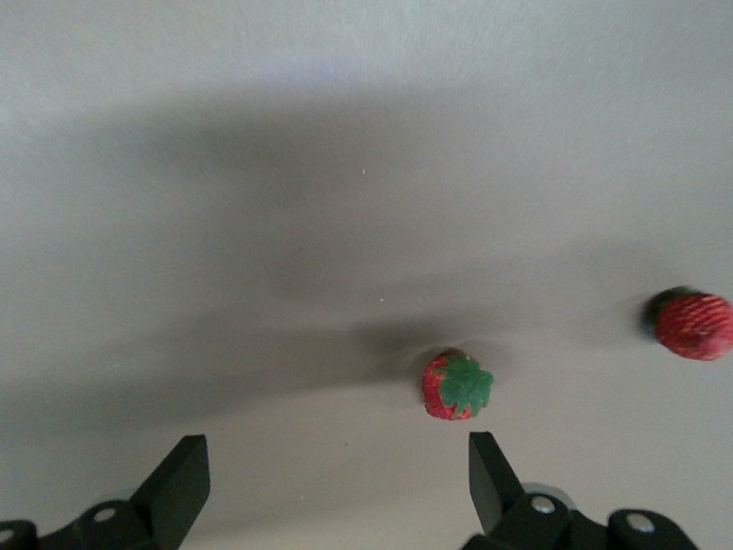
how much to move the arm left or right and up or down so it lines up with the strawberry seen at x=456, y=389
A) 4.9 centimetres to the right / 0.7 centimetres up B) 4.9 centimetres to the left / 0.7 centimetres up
A
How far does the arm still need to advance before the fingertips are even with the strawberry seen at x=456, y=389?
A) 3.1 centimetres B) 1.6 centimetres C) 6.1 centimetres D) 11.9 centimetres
A
